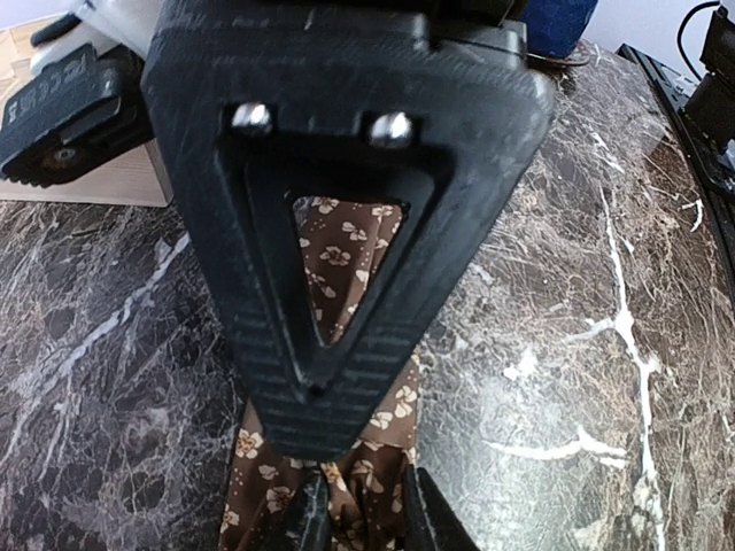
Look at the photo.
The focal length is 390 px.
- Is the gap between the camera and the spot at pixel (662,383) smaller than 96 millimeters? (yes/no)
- no
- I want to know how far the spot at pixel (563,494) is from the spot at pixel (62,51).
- about 222 millimeters
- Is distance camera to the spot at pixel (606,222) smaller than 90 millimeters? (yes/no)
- no
